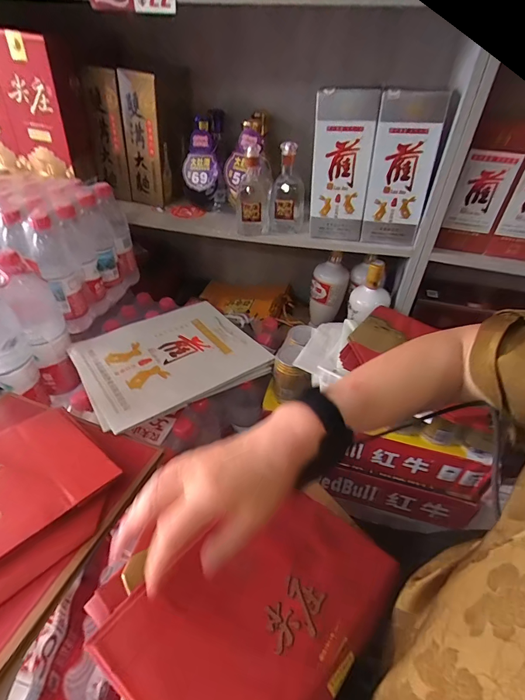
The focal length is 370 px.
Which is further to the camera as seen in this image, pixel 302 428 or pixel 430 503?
pixel 430 503

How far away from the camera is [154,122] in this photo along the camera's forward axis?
76.1cm

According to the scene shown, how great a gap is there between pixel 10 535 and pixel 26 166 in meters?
0.78

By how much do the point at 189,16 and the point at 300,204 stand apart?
461mm

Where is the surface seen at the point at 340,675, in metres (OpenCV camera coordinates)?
(0.070, 0.294, 0.335)

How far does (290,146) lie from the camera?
2.288 feet

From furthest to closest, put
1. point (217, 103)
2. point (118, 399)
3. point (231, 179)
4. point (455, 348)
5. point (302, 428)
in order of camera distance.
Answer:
1. point (217, 103)
2. point (231, 179)
3. point (118, 399)
4. point (455, 348)
5. point (302, 428)

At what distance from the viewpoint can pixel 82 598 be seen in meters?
0.52

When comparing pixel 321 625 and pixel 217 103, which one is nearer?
pixel 321 625

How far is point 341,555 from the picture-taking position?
0.41m

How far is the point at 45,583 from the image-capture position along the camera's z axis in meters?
0.37

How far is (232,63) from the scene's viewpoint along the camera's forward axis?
925 mm

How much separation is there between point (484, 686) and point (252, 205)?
729mm

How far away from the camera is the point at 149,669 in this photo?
291 mm

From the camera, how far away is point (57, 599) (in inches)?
14.68

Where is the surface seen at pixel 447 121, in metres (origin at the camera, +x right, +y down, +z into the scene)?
(0.286, -0.353, 0.574)

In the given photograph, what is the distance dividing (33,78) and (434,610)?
99.3 centimetres

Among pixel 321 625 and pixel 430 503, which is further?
pixel 430 503

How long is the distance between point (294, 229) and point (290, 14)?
0.34 meters

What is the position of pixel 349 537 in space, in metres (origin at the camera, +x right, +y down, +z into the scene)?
(0.101, 0.218, 0.433)

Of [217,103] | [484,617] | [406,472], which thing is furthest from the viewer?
[217,103]

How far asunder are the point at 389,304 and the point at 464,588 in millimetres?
610

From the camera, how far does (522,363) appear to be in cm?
30.3
